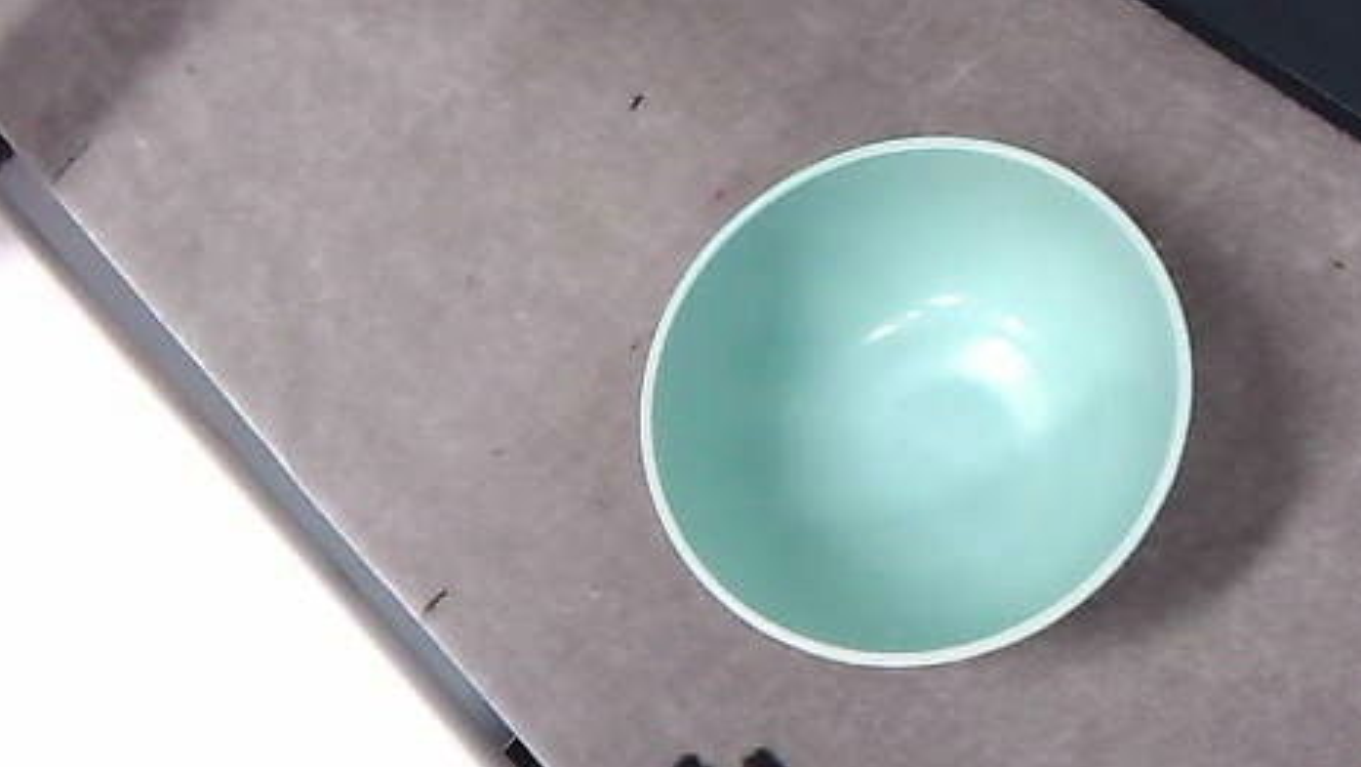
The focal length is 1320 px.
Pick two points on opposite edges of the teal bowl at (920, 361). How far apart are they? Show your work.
Physical size ≈ 12.2 cm
Opposite edges: (642, 402), (1189, 402)
Apparent size = 1189 − 642 = 547 px
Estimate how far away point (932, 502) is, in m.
0.332
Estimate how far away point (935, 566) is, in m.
0.322
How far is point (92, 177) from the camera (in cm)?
45.6
